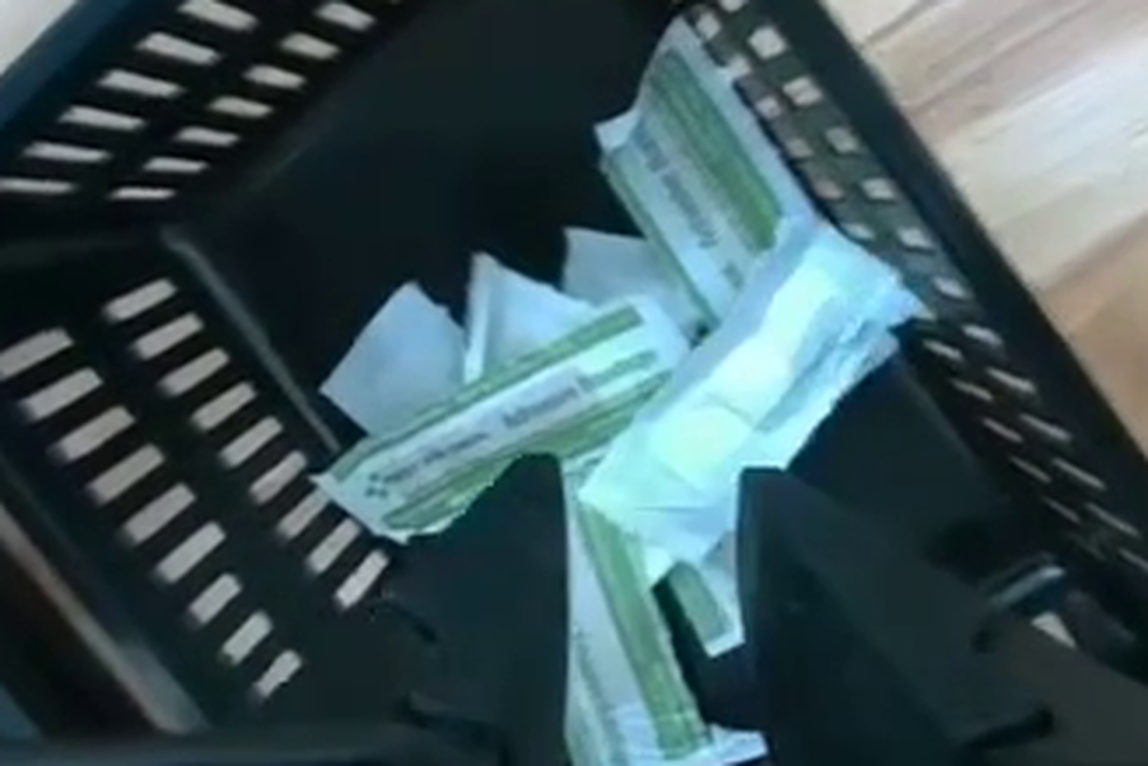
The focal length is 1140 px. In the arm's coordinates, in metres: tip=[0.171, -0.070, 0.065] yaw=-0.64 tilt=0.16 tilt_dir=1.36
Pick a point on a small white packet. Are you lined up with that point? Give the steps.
Small white packet: pixel (397, 376)
Spot straight below the gripper: (656, 364)
Offset right in the image ≈ -0.041 m
Offset up in the image ≈ -0.005 m
Image right, in the arm's axes = (cos(yaw), sin(yaw)) = (cos(-0.64), sin(-0.64)) = (0.802, -0.597)
Image up, in the arm's axes = (-sin(yaw), cos(yaw)) = (0.597, 0.802)
Move = offset right · image right + offset up · image up = -0.041 · (0.802, -0.597) + (-0.005) · (0.597, 0.802) = (-0.036, 0.020) m
Target = tip + move = (0.171, -0.070) + (-0.036, 0.020) = (0.135, -0.050) m
Distance to move = √((-0.036)² + 0.020²) = 0.041 m
Lined up (within 0.02 m)? 0.041 ≥ 0.02, so no
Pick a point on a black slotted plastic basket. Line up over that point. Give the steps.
Black slotted plastic basket: pixel (295, 113)
Spot straight below the gripper: (656, 364)
Offset right in the image ≈ -0.055 m
Offset up in the image ≈ 0.036 m
Image right, in the arm's axes = (cos(yaw), sin(yaw)) = (cos(-0.64), sin(-0.64)) = (0.802, -0.597)
Image up, in the arm's axes = (-sin(yaw), cos(yaw)) = (0.597, 0.802)
Move = offset right · image right + offset up · image up = -0.055 · (0.802, -0.597) + 0.036 · (0.597, 0.802) = (-0.023, 0.062) m
Target = tip + move = (0.171, -0.070) + (-0.023, 0.062) = (0.148, -0.008) m
Distance to move = √((-0.023)² + 0.062²) = 0.066 m
Lined up already (within 0.02 m)? 0.066 ≥ 0.02, so no
